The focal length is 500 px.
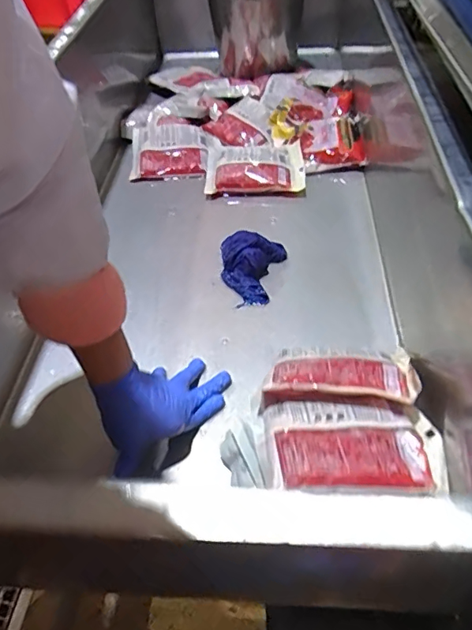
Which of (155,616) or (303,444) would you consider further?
(155,616)

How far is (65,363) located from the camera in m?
0.608

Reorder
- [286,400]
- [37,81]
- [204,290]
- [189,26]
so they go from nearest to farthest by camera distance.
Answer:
[37,81]
[286,400]
[204,290]
[189,26]

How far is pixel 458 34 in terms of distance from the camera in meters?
0.572

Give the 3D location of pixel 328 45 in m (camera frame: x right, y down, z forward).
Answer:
(0.248, -0.720, 1.331)

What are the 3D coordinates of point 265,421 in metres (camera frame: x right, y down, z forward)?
(0.028, 0.101, 0.473)

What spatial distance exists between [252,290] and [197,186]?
275 mm

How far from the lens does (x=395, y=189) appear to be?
766 mm

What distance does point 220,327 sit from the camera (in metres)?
0.650

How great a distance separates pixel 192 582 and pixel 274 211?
55.2 centimetres

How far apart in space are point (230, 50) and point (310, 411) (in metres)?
0.945

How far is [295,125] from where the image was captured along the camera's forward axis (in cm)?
97.3

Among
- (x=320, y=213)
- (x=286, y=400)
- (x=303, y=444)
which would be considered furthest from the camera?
(x=320, y=213)

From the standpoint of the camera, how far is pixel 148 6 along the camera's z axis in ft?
3.941

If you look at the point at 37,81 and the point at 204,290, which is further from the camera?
the point at 204,290

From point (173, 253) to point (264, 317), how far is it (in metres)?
0.193

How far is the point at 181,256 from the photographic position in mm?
755

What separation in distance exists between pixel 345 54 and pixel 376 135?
0.485m

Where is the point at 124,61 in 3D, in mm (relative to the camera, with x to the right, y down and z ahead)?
(-274, -621, 1222)

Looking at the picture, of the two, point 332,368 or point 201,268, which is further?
point 201,268

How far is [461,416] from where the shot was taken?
1.499ft

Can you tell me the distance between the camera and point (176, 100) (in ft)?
3.374

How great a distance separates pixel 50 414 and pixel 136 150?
0.574 meters
